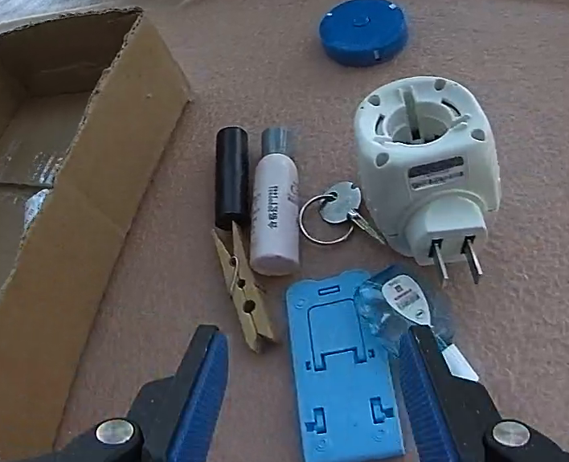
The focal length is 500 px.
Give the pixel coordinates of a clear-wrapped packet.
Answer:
[401,301]

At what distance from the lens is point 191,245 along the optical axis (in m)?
0.23

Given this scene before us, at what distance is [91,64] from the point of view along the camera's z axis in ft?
0.96

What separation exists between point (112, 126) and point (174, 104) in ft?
0.18

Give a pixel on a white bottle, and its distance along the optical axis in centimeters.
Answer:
[276, 214], 20.7 centimeters

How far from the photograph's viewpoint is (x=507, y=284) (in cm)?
18.3

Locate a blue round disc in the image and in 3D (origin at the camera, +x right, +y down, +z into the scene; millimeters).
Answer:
(363, 30), at (42, -109, 253)

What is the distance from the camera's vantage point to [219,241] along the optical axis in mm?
218

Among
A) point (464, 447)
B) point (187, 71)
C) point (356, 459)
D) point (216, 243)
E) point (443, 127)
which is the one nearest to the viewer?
point (464, 447)

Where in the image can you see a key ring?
[329,208]

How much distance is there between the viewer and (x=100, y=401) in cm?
20.9

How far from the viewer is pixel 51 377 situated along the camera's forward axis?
198mm

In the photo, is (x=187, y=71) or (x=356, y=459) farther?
(x=187, y=71)

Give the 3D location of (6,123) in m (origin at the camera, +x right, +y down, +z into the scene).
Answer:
(-0.208, -0.078, 0.324)

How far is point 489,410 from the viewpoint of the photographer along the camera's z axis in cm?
8.3

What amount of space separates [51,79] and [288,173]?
212 millimetres

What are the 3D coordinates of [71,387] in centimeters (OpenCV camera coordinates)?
(-10.3, 7.6, 21.6)

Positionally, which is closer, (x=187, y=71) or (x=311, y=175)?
(x=311, y=175)

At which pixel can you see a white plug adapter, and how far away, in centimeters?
(426, 158), 16.1 centimeters

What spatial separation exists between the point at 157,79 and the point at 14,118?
159mm

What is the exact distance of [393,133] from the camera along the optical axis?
0.623 ft

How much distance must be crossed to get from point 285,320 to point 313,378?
29 millimetres

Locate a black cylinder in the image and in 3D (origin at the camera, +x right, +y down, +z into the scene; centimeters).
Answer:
(232,173), at (-2.4, -2.6, 23.0)
